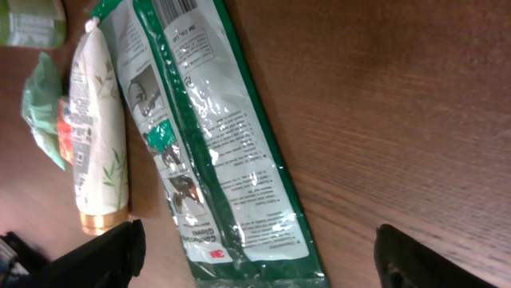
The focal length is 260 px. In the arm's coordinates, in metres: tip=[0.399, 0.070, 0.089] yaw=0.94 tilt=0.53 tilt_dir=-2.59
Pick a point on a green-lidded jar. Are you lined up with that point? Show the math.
Green-lidded jar: pixel (33, 19)
Spot straight below the gripper: (321, 164)
Offset right in the picture ≈ -0.288 m
Offset up in the picture ≈ 0.114 m
Picture right, in the arm's axes = (cos(yaw), sin(yaw)) = (cos(0.94), sin(0.94)) = (0.590, 0.808)
Picture up, in the arm's axes = (-sin(yaw), cos(yaw)) = (-0.808, 0.590)
Move = offset right × picture right + offset up × picture up = -0.288 × (0.590, 0.808) + 0.114 × (-0.808, 0.590) = (-0.262, -0.165) m
New position = tip + move = (0.399, 0.070) + (-0.262, -0.165) = (0.137, -0.095) m
Distance to move = √((-0.262)² + (-0.165)²) = 0.310 m
Lined up (within 0.02 m)? 0.310 ≥ 0.02, so no
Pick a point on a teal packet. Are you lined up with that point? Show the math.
Teal packet: pixel (187, 84)
Spot straight below the gripper: (321, 164)
Offset right in the picture ≈ -0.104 m
Offset up in the picture ≈ 0.053 m
Picture right, in the arm's axes = (cos(yaw), sin(yaw)) = (cos(0.94), sin(0.94)) = (0.590, 0.808)
Picture up, in the arm's axes = (-sin(yaw), cos(yaw)) = (-0.808, 0.590)
Move = offset right × picture right + offset up × picture up = -0.104 × (0.590, 0.808) + 0.053 × (-0.808, 0.590) = (-0.104, -0.053) m
New position = tip + move = (0.399, 0.070) + (-0.104, -0.053) = (0.295, 0.017) m
Distance to move = √((-0.104)² + (-0.053)²) = 0.117 m
Lined up (within 0.02 m)? 0.117 ≥ 0.02, so no
